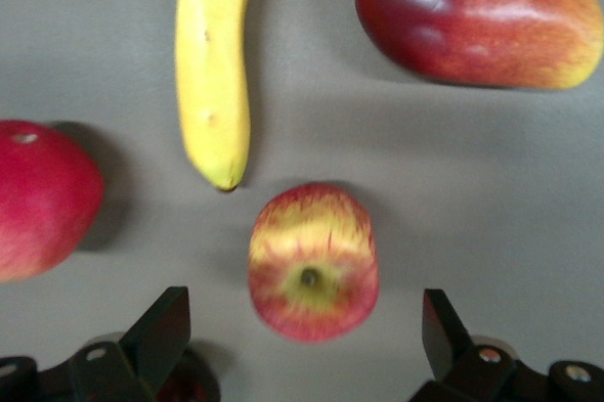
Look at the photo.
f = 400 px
1. Suppose the frame gets spun around a half turn. Would the banana then be to the right or left of the red-pink round fruit near (41, 196)?
left
2. If a horizontal line swept up the image from its bottom edge, which would it touch first, the red-pink round fruit near (41, 196) or the banana?
the red-pink round fruit
3. When listing objects in order starting from the image's left edge, does the banana come before or after the gripper?
before
4. Would moving the red-pink round fruit near (41, 196) leftward in the camera view bring it horizontally closer to the apple?
no
